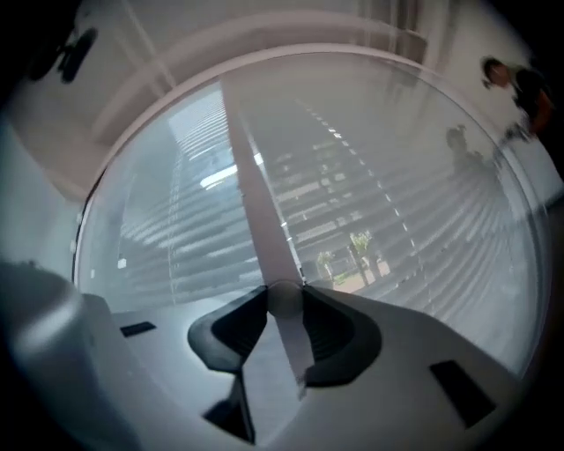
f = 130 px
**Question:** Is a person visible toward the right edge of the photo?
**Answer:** Yes, a person is visible there.

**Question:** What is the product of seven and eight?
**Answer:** The product of seven and eight is fifty-six.

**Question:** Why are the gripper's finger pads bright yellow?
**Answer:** The gripper's finger pads are not bright yellow; they are black.

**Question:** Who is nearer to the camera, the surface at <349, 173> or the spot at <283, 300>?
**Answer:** It looks like the spot at <283, 300> is nearer.

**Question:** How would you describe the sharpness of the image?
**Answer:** The image is rather soft and blurry, with little fine detail.

